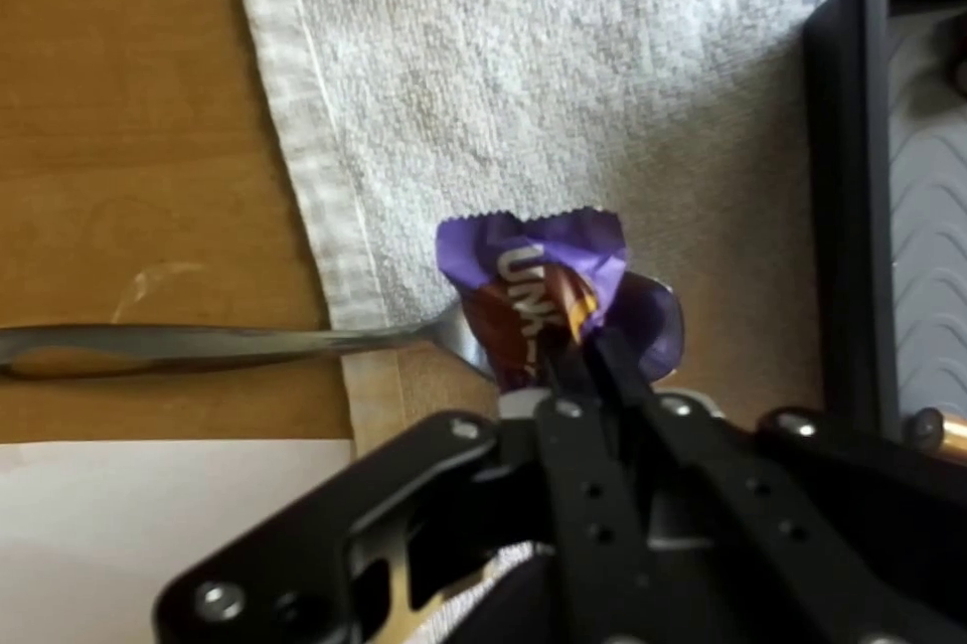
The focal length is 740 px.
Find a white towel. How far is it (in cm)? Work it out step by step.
Pixel: (533, 66)
Edge pixels: (289, 170), (807, 170)
Apparent span = 807 − 289 = 518 px
True span ≈ 14.6 cm
Distance from the camera = focal length × true span ÷ apparent span = 740 × 14.6 ÷ 518 = 20.9 cm
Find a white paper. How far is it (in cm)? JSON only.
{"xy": [55, 526], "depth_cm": 22.3}
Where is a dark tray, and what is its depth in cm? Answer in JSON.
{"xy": [918, 353], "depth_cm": 21.5}
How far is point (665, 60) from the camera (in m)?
0.205
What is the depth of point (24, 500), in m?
0.222
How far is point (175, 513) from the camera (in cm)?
22.3
